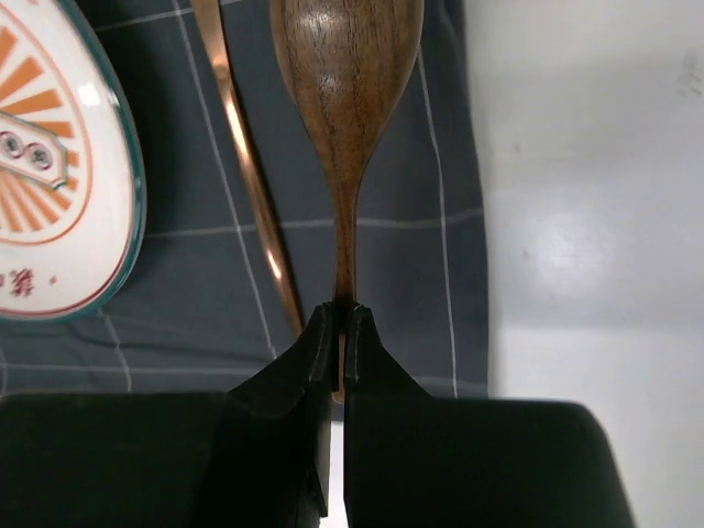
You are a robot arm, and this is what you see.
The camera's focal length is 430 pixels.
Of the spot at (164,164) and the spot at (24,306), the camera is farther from the spot at (24,306).
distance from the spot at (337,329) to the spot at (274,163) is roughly 0.088 m
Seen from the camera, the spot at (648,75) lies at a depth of 0.144 m.
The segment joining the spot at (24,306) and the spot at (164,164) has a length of 0.120 m.
